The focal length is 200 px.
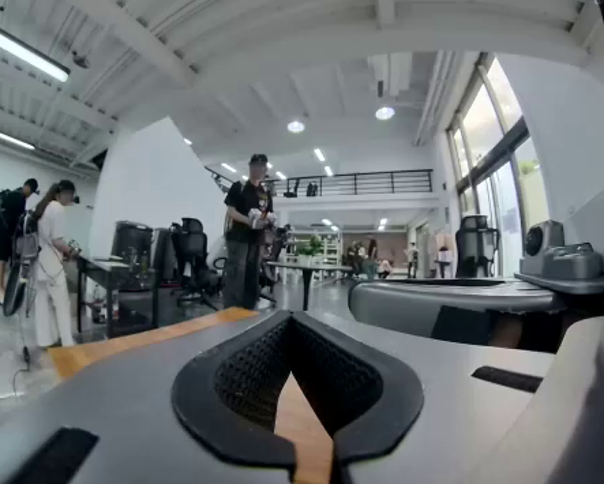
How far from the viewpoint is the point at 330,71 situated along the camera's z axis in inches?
164.13

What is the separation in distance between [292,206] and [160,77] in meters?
5.375

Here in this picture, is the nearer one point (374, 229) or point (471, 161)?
point (471, 161)

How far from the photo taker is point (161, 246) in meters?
3.124

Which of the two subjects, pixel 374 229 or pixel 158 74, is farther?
pixel 374 229

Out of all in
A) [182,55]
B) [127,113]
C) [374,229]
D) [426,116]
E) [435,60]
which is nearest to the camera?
[182,55]

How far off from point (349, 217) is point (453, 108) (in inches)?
178.56

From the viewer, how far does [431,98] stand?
401.0cm

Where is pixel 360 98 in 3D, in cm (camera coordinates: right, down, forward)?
(182.9, -416.9, 511.3)

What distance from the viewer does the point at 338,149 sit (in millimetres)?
6801

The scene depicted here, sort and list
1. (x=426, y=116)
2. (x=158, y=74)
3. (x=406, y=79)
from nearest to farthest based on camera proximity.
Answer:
1. (x=158, y=74)
2. (x=406, y=79)
3. (x=426, y=116)

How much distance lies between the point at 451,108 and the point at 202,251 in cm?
632.2

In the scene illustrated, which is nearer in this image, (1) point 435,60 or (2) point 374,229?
(1) point 435,60

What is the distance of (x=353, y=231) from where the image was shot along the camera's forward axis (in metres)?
7.324

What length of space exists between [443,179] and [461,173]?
0.519 metres

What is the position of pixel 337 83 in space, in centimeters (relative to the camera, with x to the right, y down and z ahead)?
(105.8, -426.8, 460.0)

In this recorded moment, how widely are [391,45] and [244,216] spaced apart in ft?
6.266

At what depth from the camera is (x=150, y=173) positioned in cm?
299.9

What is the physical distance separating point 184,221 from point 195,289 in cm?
79.2

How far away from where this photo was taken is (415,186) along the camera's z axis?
241.86 inches

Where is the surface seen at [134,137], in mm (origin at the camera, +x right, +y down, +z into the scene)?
(-2757, -1652, 2460)

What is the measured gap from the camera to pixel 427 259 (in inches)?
230.70

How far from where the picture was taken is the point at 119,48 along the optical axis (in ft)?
3.198
